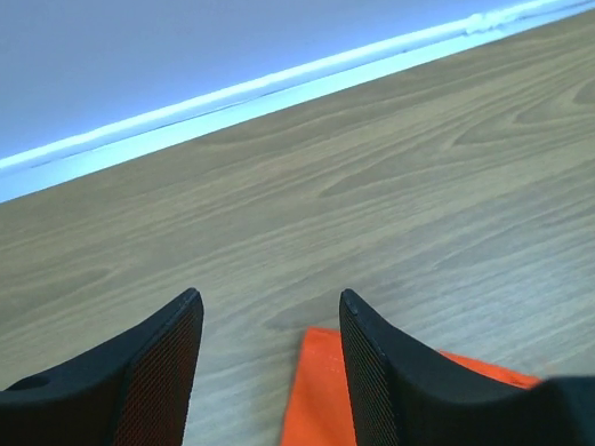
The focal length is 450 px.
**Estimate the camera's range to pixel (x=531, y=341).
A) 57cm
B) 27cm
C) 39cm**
B) 27cm

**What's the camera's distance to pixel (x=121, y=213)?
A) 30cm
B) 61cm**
A) 30cm

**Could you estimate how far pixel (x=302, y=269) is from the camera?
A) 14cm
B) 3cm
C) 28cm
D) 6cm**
C) 28cm

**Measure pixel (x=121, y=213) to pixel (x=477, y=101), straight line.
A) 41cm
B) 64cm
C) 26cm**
C) 26cm

